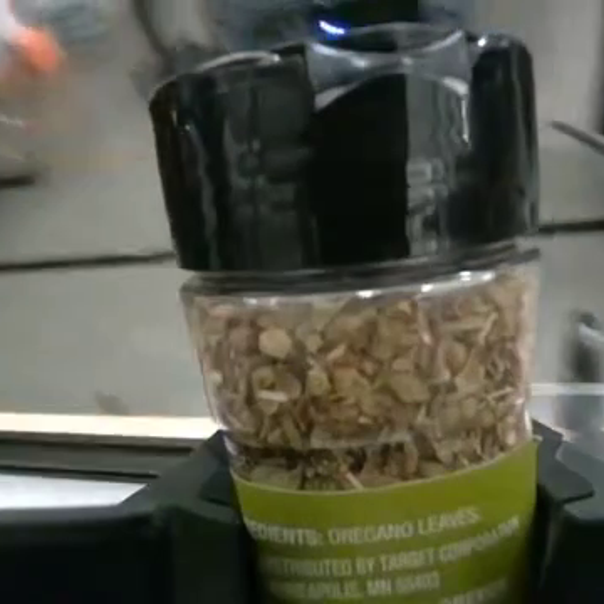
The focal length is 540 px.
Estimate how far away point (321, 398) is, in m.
0.058
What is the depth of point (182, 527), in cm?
3.6
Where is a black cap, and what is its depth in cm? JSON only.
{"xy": [364, 170], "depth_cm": 5.6}
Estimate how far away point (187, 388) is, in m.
1.515
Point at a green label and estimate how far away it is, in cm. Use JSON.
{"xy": [413, 542], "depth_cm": 5.8}
